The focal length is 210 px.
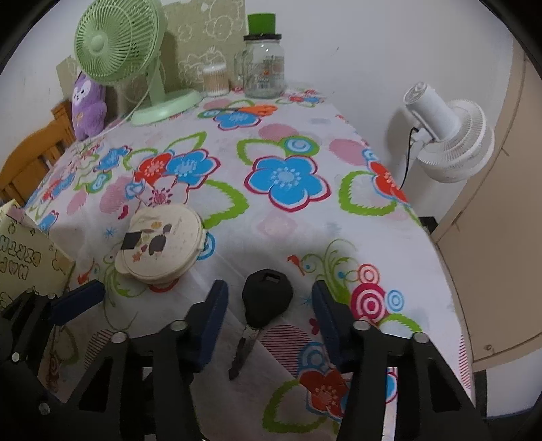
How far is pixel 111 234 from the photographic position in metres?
0.160

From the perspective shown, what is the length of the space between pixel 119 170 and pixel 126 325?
217mm

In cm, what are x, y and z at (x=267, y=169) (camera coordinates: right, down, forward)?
(-0.1, -6.4, 20.5)

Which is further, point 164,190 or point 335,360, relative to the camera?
point 164,190

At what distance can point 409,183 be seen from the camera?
0.745 m

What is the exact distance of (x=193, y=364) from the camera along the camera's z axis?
64mm

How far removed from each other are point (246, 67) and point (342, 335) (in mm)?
432

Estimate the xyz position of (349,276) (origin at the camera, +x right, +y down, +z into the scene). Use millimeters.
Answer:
(55, 31, 134)

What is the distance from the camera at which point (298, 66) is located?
0.398 m

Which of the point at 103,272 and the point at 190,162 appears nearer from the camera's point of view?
the point at 103,272

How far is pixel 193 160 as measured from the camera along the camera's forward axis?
22.0cm

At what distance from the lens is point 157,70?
281 mm

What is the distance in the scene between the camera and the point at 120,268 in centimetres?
13.1

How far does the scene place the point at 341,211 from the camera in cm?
16.9

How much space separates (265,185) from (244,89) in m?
0.295

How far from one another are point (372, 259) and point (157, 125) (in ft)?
1.288

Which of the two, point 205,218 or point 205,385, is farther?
point 205,218
